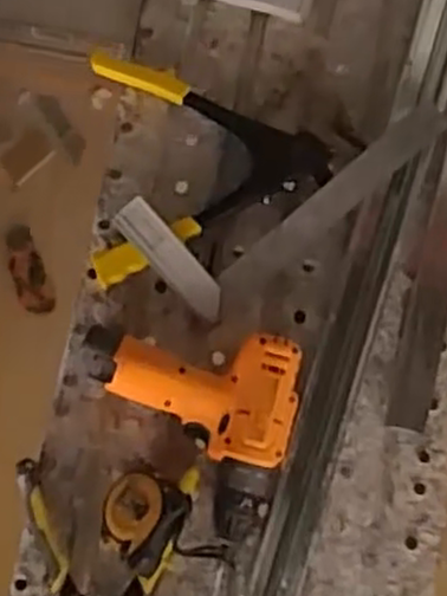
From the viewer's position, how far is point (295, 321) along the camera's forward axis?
822 millimetres

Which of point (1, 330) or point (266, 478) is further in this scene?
point (1, 330)

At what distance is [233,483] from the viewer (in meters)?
0.749

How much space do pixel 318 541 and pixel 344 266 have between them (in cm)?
25.4

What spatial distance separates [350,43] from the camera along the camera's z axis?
2.904ft

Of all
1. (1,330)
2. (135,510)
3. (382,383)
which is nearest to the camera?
(135,510)

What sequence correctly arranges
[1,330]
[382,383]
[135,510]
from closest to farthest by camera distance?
[135,510] → [382,383] → [1,330]

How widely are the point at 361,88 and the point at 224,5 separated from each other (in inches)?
6.54

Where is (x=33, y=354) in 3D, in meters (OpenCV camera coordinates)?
(-0.565, 0.167, 2.515)

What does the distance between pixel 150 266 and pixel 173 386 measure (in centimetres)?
11.7

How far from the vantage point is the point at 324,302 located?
0.829 metres

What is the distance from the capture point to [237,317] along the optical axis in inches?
31.99

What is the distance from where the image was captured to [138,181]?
0.843m

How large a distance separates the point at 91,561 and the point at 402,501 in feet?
0.951

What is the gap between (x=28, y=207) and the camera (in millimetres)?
2622

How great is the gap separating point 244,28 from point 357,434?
16.72 inches

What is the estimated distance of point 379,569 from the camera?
800 mm

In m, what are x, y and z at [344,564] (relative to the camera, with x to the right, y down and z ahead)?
(0.110, 0.244, 0.799)

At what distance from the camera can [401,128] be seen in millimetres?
800

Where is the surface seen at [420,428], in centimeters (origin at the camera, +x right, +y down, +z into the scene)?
(18.3, 12.1, 81.3)

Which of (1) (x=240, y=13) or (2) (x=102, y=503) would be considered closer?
(2) (x=102, y=503)

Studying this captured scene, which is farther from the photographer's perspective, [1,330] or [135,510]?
[1,330]

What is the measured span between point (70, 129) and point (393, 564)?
205.6cm
